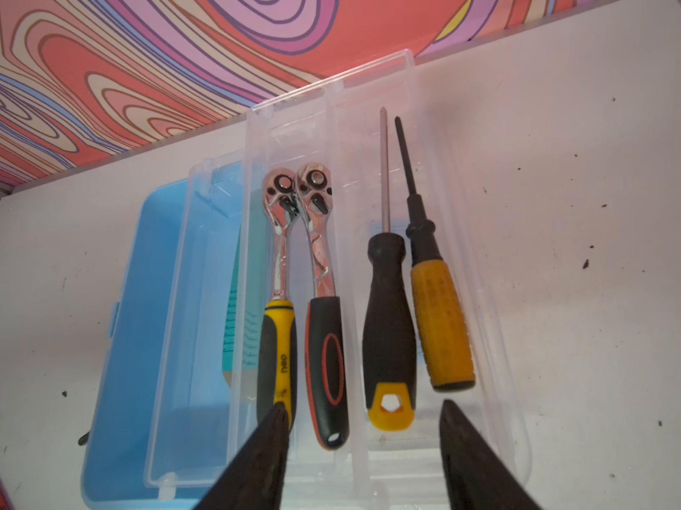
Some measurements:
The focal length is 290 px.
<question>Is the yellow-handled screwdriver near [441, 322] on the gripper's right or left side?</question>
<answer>right</answer>
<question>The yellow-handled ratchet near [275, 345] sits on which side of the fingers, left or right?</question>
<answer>left</answer>
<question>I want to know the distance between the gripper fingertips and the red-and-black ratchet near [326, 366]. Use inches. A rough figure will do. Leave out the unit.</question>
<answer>2</answer>
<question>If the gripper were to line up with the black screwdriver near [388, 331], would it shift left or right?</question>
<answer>right</answer>
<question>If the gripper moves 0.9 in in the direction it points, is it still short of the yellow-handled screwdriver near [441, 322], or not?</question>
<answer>yes</answer>
